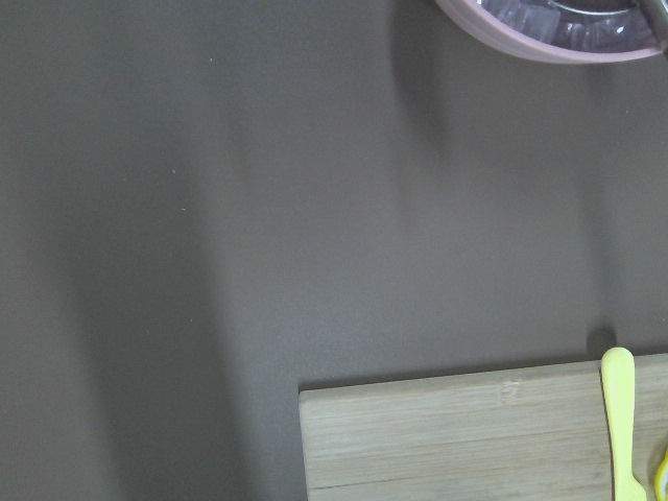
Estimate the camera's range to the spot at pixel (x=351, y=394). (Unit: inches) Maybe 13.0 in.
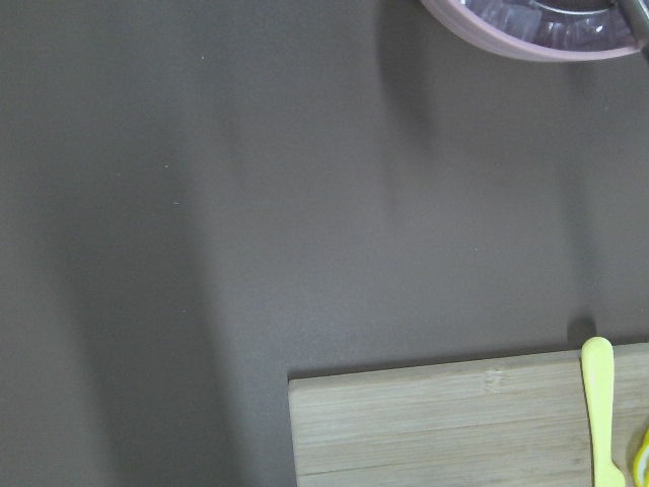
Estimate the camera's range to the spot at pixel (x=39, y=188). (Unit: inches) Maybe 12.2 in.
